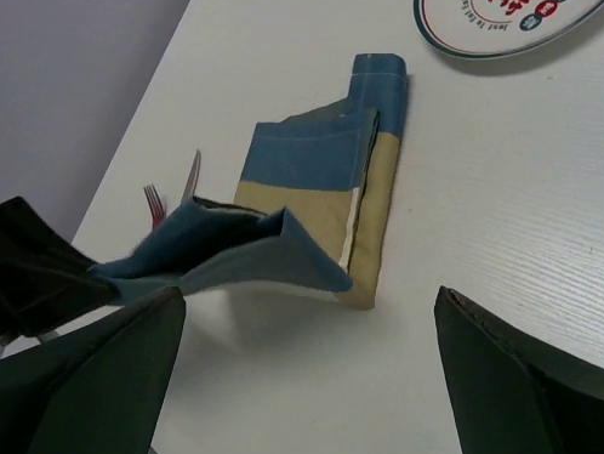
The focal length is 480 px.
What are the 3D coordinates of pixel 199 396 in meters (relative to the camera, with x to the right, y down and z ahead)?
(-0.110, 0.182, 0.510)

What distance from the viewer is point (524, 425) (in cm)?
8.1

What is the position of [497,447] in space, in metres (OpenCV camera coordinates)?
(0.040, 0.045, 0.094)

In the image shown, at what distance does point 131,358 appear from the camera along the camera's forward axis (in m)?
0.112

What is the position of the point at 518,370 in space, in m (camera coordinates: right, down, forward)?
(0.040, 0.026, 0.084)

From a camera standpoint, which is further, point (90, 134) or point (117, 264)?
point (90, 134)

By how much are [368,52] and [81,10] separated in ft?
1.720

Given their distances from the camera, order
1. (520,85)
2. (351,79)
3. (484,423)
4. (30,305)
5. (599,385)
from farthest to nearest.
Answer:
1. (351,79)
2. (520,85)
3. (30,305)
4. (484,423)
5. (599,385)

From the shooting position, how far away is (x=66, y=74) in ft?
2.614

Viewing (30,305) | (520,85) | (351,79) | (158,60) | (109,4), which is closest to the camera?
(30,305)

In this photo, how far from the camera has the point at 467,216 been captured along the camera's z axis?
0.388 m

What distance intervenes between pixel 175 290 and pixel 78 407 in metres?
0.061

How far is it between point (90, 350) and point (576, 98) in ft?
1.300

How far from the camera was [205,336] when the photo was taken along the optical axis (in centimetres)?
53.5

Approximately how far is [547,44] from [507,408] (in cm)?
40.2

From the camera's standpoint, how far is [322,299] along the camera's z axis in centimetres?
44.9

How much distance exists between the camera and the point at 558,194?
350 mm

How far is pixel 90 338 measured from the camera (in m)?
0.101

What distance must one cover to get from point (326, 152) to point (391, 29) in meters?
0.160

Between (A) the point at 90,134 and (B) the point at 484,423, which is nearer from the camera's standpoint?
(B) the point at 484,423

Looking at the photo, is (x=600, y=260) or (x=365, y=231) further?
(x=365, y=231)

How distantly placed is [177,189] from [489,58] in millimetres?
434

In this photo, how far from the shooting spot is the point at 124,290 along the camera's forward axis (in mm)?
355
